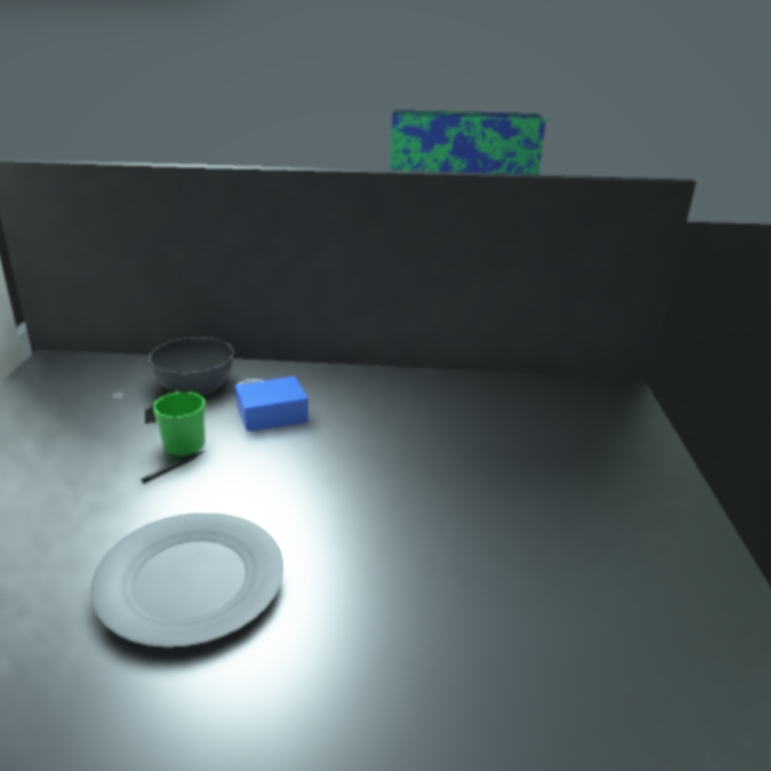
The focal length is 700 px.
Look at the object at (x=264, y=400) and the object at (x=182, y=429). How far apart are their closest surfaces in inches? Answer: 2.4
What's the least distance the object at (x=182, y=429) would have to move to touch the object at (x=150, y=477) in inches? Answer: 0.4
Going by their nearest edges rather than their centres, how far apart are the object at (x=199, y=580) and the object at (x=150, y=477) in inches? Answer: 3.9
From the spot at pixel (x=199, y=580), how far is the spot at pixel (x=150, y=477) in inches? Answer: 8.6
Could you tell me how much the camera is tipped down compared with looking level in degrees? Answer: 28
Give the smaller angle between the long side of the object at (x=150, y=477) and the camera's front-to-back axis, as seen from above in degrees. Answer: 40
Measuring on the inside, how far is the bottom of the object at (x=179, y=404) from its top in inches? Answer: 2.6
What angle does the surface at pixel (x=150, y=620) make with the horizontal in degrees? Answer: 16
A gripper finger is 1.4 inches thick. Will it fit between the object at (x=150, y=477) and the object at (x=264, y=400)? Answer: yes
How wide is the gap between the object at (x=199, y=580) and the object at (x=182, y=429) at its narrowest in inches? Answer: 6.0
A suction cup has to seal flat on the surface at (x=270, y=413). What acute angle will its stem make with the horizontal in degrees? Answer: 1
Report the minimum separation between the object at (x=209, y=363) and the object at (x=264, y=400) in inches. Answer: 1.7
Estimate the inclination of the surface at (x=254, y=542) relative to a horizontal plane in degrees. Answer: 10
